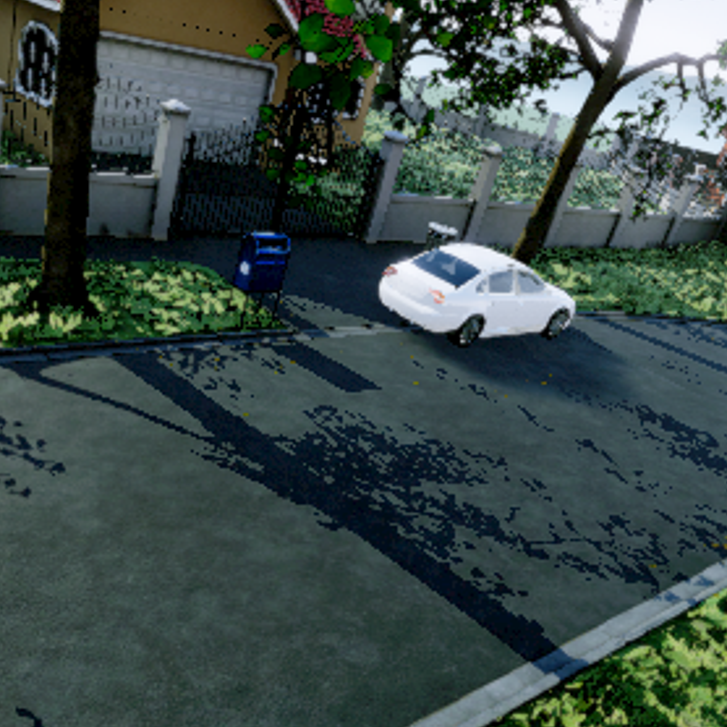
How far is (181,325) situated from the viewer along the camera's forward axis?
40.3ft

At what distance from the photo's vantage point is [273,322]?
13.6 m

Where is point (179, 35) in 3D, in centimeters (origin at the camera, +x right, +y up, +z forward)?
(-428, 742, 1914)

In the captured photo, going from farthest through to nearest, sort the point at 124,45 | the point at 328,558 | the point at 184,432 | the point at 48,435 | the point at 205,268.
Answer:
the point at 124,45
the point at 205,268
the point at 184,432
the point at 48,435
the point at 328,558

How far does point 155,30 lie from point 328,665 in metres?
16.1

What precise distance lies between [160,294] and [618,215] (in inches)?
731

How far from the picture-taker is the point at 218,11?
1957 cm

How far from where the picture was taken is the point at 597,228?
27.1 meters

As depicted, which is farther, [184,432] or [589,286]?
[589,286]

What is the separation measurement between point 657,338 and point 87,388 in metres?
13.6

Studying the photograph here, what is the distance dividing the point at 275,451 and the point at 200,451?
95 centimetres

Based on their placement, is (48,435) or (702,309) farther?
(702,309)

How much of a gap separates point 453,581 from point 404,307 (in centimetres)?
715

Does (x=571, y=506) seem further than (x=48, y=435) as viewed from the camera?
Yes

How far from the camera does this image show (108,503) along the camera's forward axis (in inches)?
311

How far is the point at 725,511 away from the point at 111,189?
440 inches

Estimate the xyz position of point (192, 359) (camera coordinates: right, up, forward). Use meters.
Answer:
(-2.44, 0.03, 11.57)

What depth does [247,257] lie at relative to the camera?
12.8 metres

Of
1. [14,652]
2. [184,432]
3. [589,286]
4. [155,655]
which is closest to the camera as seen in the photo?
[14,652]

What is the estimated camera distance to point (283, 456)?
9.73 meters

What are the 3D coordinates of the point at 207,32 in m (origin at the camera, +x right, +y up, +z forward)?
(-3.70, 7.64, 19.62)

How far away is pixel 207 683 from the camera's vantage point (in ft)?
20.3

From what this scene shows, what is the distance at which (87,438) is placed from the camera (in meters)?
8.90
